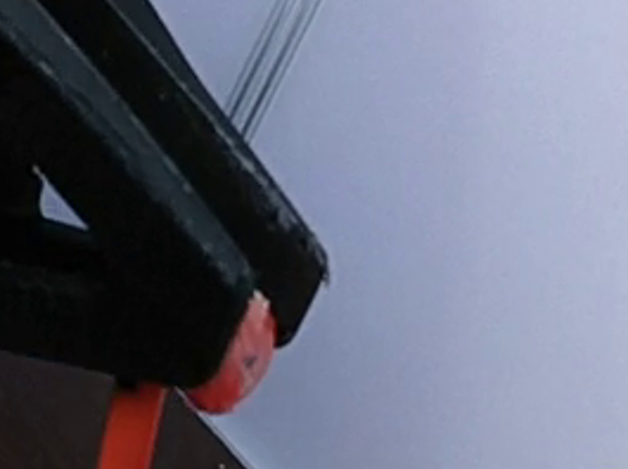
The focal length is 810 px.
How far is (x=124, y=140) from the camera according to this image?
0.09 m

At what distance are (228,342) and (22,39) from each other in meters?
0.04

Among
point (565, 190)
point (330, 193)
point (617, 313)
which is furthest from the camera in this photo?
point (330, 193)

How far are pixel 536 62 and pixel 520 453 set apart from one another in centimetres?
34.2

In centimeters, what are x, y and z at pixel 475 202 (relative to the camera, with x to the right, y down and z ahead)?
(14.6, -3.0, 72.1)

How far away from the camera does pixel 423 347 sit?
722 millimetres

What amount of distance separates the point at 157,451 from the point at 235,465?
92 mm

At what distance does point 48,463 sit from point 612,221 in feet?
1.65

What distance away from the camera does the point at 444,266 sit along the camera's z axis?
0.73 m

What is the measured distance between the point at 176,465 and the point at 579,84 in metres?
0.50

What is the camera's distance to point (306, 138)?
85.7 cm

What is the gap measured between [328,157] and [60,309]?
2.470ft

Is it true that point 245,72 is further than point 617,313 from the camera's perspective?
Yes

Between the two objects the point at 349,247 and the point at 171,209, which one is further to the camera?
the point at 349,247

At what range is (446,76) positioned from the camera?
76.3 cm

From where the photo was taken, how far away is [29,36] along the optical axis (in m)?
0.09

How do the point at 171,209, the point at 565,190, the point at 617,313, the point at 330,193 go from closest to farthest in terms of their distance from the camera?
1. the point at 171,209
2. the point at 617,313
3. the point at 565,190
4. the point at 330,193

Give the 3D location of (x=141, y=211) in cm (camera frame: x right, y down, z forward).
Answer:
(-1.8, -0.2, 8.4)

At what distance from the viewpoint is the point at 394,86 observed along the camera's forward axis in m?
0.80

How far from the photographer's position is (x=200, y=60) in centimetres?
84.3

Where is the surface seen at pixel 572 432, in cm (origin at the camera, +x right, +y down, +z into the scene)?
(21.4, 15.5, 62.1)

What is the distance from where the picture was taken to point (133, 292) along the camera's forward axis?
0.282 feet

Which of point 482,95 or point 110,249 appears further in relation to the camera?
point 482,95
